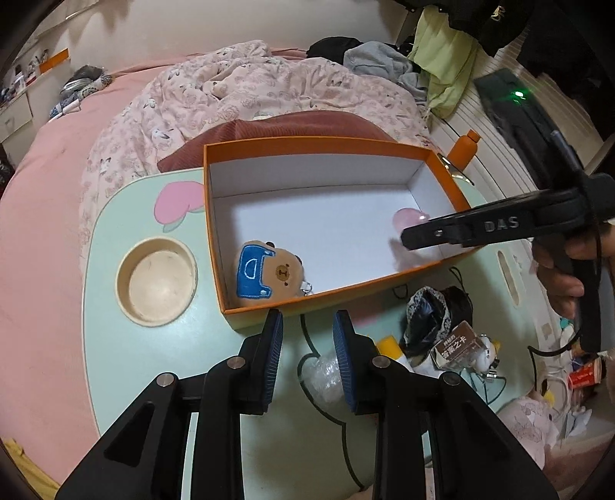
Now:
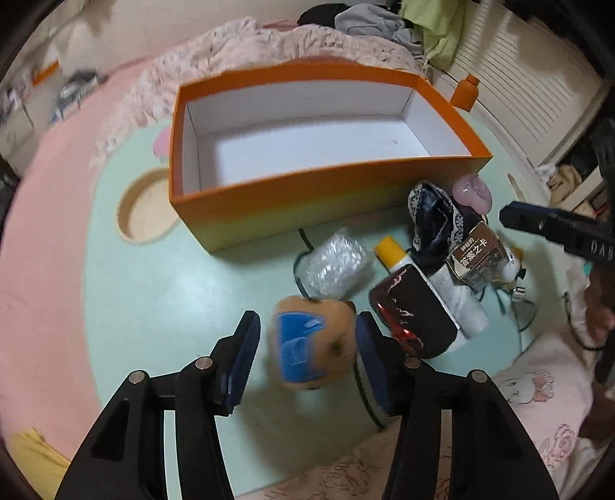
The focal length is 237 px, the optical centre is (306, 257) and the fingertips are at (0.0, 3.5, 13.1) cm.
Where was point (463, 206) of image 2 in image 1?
[453, 301]
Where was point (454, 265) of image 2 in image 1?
[436, 356]
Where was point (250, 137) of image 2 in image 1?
[267, 205]
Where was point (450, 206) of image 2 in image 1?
[442, 311]
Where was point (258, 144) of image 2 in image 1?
[275, 215]
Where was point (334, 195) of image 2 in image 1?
[345, 297]
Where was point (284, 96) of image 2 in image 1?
[300, 165]
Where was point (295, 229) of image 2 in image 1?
[298, 315]
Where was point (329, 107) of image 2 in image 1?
[342, 177]
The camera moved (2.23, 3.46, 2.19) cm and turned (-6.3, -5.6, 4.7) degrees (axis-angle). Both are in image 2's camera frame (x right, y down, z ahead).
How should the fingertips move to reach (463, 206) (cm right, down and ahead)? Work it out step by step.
Same point in image 1: (453, 301)
Lens distortion: too large to triangulate
Depth ~ 16.0 cm
Right of the camera ~ 12.9 cm
Down from the camera ~ -4.2 cm
Offset = (right, down, depth) - fingertips = (12.9, -4.2, 16.0) - (0.0, 3.5, 13.1) = (12.9, -7.7, 2.9) cm
Between the fingers? no
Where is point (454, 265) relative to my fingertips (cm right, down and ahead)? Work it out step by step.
Same point in image 1: (436, 356)
Lens distortion: too large to triangulate
Depth ~ 15.0 cm
Right of the camera ~ 10.9 cm
Down from the camera ~ 0.6 cm
Offset = (right, down, depth) - fingertips = (10.9, 0.6, 15.0) - (0.0, 3.5, 13.1) = (10.9, -2.9, 1.9) cm
Between the fingers? no
